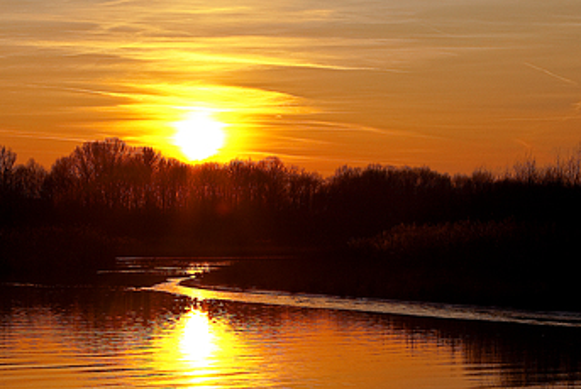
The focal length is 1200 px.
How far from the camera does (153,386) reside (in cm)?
3094

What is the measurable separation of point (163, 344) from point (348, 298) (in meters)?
22.3

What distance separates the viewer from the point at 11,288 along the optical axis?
7210 centimetres

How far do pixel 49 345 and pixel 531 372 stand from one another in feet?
54.4

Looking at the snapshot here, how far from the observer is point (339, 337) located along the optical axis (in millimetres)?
43972

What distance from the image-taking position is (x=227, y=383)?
31520 millimetres

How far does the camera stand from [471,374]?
33.2 meters

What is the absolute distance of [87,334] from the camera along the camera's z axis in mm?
44864

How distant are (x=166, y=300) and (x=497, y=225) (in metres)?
19.2

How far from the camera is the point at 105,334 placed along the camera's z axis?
4517 cm

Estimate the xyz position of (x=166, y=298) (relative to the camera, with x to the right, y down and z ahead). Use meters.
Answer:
(-6.71, 5.66, 65.00)

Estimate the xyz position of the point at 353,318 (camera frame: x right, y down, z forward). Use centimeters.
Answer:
(274, 543, 5211)

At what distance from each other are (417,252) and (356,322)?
22739 mm

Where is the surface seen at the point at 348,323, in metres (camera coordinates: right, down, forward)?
(2.39, 5.38, 49.58)

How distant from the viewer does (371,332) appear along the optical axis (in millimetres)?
45997

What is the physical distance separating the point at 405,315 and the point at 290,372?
20731 mm

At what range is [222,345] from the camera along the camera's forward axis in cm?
4118
